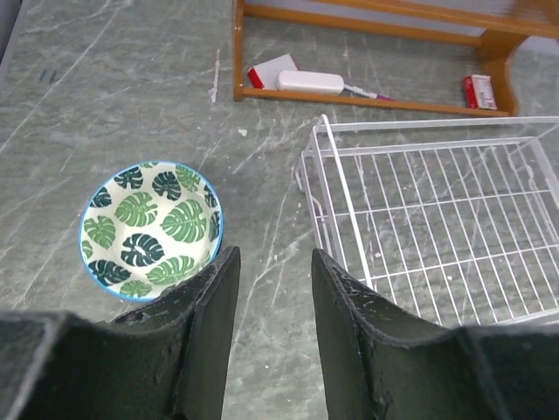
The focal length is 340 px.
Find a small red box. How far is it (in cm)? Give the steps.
Location: (478, 91)
Opposite edges: (465, 95), (492, 90)
Span in the image = √((492 - 465)² + (95 - 90)²) = 27 px
Physical span ≈ 5.0 cm
Distance from the camera = focal length · physical span / span in the image = 340 · 5.0 / 27 = 63.0 cm
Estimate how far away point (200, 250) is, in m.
0.32
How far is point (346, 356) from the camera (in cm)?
8.4
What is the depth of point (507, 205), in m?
0.55
